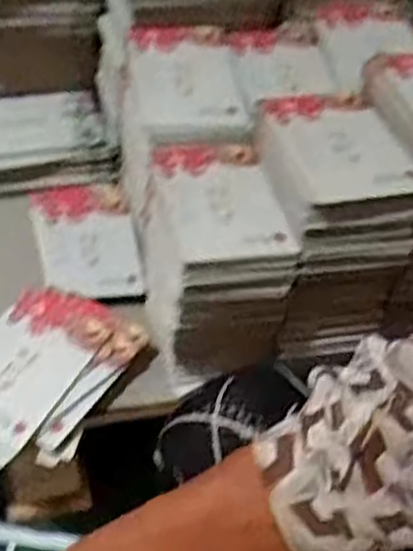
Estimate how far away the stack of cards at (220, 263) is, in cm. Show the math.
Edge pixels: (206, 144), (206, 379)
Physical size ≈ 19.8 cm
Apparent size = 379 - 144 = 235 px
Focal length ≈ 780 px
Depth = focal length · physical size / apparent size = 780 · 19.8 / 235 = 65.7 cm
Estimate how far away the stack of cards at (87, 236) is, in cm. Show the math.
Edge pixels: (98, 184), (98, 301)
Physical size ≈ 11.5 cm
Apparent size = 301 - 184 = 117 px
Depth = focal length · physical size / apparent size = 780 · 11.5 / 117 = 76.7 cm
